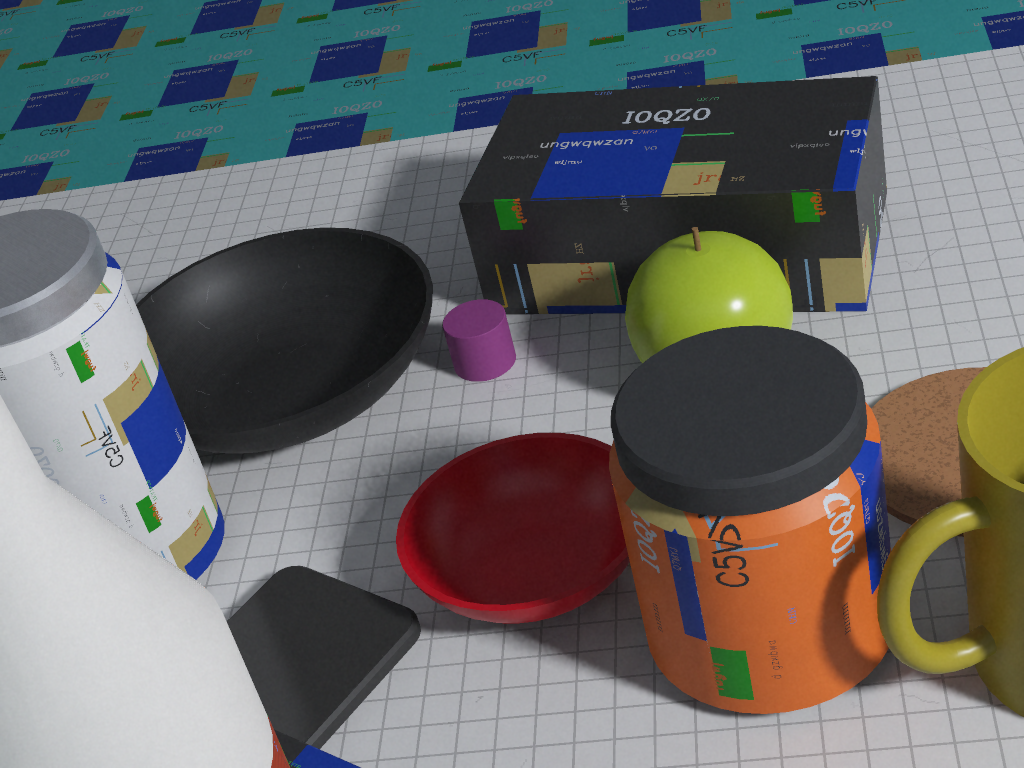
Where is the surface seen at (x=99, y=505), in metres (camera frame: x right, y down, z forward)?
(-0.154, 0.045, 0.636)

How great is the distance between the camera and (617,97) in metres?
0.799

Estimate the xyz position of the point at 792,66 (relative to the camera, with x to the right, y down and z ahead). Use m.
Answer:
(0.400, -0.452, 2.425)

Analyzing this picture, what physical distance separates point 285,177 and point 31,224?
1.035ft

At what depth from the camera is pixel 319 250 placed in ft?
2.656

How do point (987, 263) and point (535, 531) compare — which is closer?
point (535, 531)

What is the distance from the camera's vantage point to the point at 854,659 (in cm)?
56.1

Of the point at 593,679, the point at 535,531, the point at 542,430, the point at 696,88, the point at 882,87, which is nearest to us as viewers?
the point at 593,679

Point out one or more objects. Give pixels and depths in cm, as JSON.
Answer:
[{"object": "box", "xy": [673, 174], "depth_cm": 73.5}]

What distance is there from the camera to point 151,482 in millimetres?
646

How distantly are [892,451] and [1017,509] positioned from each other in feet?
0.529

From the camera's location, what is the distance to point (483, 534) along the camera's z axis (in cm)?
66.6

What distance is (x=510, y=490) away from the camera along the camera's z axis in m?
0.674

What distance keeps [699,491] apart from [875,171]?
0.297 meters

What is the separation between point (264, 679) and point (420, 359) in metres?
0.200

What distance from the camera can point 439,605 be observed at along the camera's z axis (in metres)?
0.647

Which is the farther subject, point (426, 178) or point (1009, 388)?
point (426, 178)

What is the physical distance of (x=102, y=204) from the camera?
3.132ft
